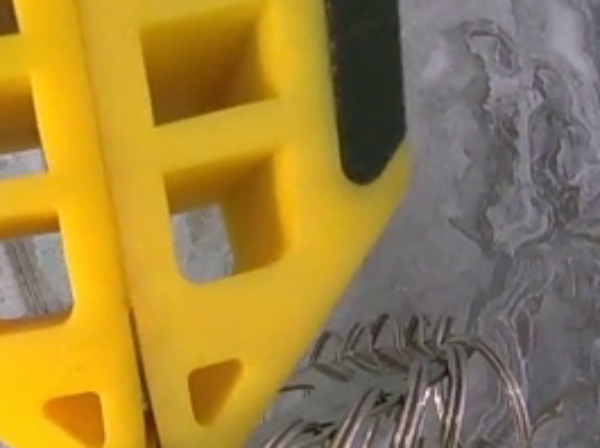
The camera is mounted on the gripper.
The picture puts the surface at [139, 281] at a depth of 74 mm.
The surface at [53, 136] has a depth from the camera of 68 mm.
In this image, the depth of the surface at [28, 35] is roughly 66 mm.
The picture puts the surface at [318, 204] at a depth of 78 mm.
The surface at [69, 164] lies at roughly 69 mm from the camera.
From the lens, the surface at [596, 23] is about 381 mm away.
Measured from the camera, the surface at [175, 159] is 72 mm away.
